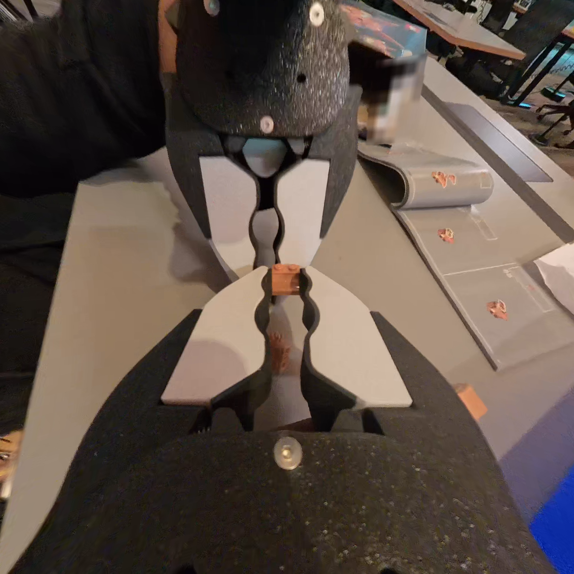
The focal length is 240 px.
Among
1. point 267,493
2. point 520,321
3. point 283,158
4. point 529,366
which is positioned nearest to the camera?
point 267,493

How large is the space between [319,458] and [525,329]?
29.0cm

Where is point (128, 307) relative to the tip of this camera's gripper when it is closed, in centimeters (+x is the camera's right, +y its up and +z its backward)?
(-11.3, -2.4, -2.7)

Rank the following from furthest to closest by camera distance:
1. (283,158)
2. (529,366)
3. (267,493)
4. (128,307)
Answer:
(529,366), (128,307), (283,158), (267,493)

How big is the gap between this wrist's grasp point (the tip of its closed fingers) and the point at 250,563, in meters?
0.12

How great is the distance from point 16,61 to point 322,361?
27.5cm

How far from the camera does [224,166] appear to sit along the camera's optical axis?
4.65 inches

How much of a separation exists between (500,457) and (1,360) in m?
0.35

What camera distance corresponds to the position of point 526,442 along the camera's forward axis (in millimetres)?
179

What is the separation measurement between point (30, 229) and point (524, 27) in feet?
12.13

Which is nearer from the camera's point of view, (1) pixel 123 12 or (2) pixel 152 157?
(1) pixel 123 12

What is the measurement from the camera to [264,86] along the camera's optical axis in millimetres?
103

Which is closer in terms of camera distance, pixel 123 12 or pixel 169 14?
pixel 169 14

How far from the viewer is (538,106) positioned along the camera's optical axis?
12.089 feet

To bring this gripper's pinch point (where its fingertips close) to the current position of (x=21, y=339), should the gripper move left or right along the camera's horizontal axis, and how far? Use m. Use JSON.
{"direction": "left", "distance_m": 0.200}

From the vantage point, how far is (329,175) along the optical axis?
4.95 inches

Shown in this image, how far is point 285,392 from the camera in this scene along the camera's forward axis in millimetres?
164

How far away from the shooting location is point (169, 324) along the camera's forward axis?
0.17 metres

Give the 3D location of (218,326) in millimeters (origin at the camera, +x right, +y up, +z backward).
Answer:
(-25, -14, -86)

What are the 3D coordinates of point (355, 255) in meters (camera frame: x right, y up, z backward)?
(0.068, 0.031, -0.240)

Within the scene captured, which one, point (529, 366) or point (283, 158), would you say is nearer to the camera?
point (283, 158)

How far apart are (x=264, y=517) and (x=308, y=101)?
140mm

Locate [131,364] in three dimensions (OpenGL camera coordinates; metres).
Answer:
(-0.099, -0.050, -0.154)

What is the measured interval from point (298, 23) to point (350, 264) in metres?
0.17

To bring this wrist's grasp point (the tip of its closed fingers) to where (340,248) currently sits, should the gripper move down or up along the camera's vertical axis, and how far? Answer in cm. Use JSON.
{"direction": "up", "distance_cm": 2.9}

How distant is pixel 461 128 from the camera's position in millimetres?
463

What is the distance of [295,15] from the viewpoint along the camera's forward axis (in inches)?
3.74
